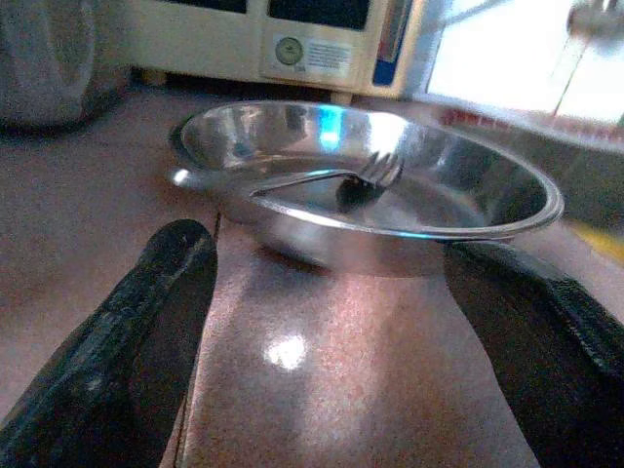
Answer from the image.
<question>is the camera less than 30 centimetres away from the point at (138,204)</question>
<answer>yes</answer>
